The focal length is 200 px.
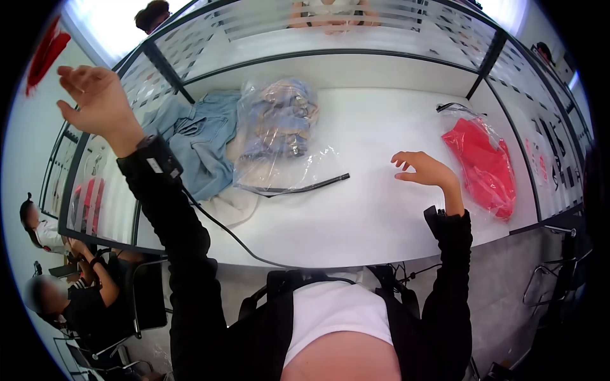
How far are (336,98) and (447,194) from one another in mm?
372

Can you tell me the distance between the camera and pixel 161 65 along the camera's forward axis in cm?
37.5

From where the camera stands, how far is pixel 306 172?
17.60 inches

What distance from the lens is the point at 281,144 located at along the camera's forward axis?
40.6 centimetres

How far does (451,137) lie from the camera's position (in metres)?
0.403

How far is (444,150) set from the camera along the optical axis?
1.348ft

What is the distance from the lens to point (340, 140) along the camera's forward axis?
0.468 m

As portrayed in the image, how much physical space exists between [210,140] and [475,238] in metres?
0.649

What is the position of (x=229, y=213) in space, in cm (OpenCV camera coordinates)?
(-16.6, 5.8, 43.4)

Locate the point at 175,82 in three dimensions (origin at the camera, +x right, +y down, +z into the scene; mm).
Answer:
(-384, -328, 446)

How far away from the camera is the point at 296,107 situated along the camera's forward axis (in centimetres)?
42.2

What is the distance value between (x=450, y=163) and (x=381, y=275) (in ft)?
1.272

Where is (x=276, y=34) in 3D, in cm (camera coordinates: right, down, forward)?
(-9.4, -60.9, 59.3)

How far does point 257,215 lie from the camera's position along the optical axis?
43.0cm

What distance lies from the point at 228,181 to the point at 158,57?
0.441 metres

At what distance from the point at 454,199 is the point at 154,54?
2.638 feet

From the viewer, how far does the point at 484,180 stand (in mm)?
322
